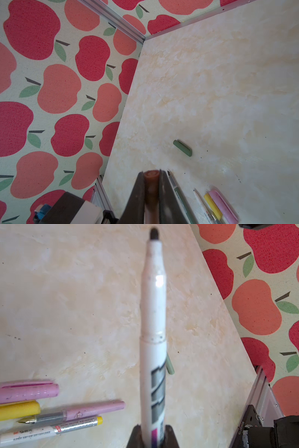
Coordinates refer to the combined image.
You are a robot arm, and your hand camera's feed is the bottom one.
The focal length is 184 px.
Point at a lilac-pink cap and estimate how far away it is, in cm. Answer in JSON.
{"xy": [23, 391], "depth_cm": 18.6}
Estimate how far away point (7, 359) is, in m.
0.193
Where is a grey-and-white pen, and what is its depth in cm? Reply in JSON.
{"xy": [153, 338], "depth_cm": 6.4}
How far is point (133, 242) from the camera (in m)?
0.397
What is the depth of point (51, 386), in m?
0.203
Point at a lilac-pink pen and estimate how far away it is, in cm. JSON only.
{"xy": [86, 410], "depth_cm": 22.0}
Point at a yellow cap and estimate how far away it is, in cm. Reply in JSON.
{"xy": [13, 411], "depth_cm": 17.6}
